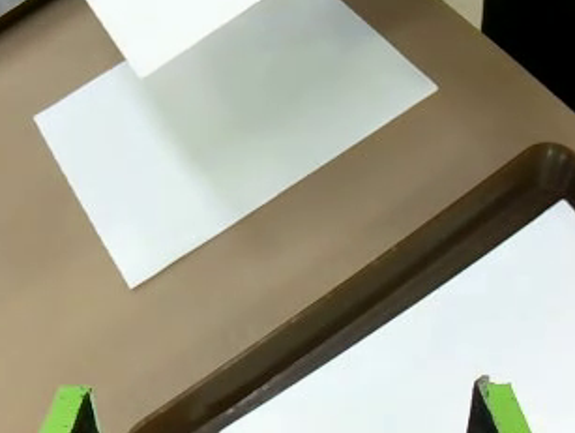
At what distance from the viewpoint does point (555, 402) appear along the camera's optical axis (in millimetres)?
414

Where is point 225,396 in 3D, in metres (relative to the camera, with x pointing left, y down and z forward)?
(0.041, 0.120, 0.438)

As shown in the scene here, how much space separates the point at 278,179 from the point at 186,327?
0.443 ft

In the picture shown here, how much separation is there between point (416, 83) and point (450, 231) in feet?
0.48

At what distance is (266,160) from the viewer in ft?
1.76

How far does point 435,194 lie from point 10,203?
35.4cm

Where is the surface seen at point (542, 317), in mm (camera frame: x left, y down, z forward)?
(-175, 70, 441)

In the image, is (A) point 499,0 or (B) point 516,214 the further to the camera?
(A) point 499,0

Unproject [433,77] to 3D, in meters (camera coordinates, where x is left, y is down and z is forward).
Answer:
(-0.123, -0.116, 0.553)

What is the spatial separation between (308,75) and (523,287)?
0.25 meters

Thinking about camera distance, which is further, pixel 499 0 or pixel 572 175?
pixel 499 0

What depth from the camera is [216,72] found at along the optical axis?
0.58 m

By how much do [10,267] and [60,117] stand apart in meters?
0.15

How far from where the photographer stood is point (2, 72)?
0.63 metres

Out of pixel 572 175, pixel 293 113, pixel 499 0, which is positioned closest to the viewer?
pixel 572 175

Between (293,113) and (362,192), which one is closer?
(362,192)

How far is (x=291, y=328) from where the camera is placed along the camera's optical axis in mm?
442

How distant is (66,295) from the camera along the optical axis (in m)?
0.51

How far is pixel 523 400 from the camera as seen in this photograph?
1.371ft

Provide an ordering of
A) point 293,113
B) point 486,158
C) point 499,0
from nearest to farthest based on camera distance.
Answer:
point 486,158 < point 293,113 < point 499,0

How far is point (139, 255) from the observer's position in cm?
51.1

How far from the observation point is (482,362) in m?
0.43

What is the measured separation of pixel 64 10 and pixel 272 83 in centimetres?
25.4
